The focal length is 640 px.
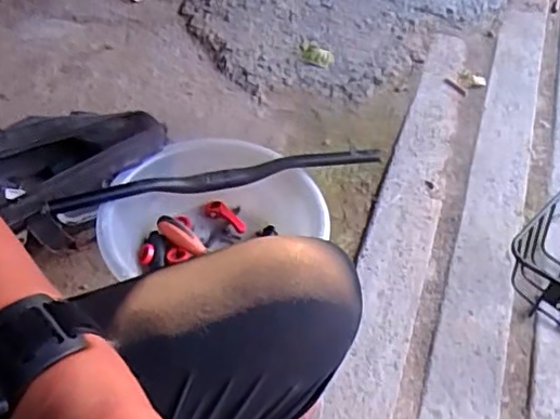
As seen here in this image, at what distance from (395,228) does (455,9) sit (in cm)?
69.2

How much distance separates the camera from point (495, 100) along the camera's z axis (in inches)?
53.36

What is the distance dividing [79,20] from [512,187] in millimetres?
999

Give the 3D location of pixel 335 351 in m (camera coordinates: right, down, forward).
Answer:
(0.041, 0.105, 0.469)

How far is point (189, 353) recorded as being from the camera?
1.432 ft

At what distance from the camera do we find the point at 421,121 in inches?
50.69

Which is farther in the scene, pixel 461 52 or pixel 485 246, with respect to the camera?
pixel 461 52

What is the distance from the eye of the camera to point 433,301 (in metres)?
1.031

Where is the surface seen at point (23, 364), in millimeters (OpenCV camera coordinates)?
(-110, 67, 275)

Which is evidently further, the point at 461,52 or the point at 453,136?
the point at 461,52

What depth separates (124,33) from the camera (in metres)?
1.437

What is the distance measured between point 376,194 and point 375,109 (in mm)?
237

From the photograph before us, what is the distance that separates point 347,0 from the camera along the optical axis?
1.528 m

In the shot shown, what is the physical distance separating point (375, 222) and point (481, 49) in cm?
59.5

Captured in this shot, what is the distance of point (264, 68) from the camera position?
1.376 meters

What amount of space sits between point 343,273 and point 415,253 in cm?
64.3

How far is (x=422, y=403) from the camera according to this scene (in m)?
0.909

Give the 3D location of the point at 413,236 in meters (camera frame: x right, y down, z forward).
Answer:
(0.233, 0.047, 1.111)

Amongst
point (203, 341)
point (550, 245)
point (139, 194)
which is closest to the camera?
point (203, 341)

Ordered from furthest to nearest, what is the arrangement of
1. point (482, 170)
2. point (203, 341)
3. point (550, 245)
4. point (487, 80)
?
point (487, 80), point (482, 170), point (550, 245), point (203, 341)

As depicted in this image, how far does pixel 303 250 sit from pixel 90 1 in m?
1.213

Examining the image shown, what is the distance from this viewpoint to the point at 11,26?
1.373 m
